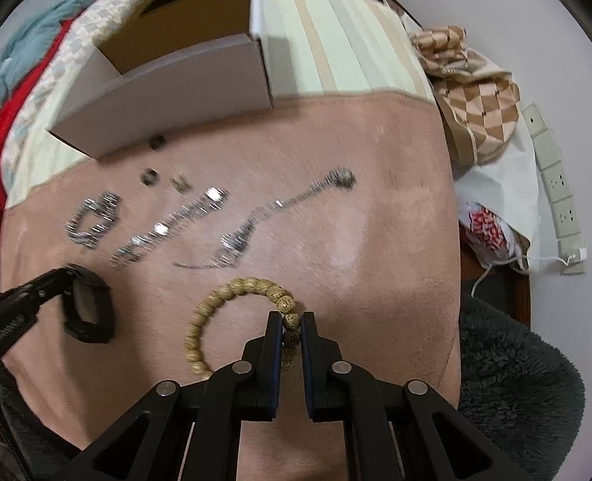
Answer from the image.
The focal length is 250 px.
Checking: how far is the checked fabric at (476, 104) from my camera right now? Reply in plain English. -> That's 41.8 cm.
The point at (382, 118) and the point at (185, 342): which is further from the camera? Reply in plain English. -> The point at (382, 118), by depth.
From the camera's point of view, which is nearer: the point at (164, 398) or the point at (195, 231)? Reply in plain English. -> The point at (164, 398) is nearer.
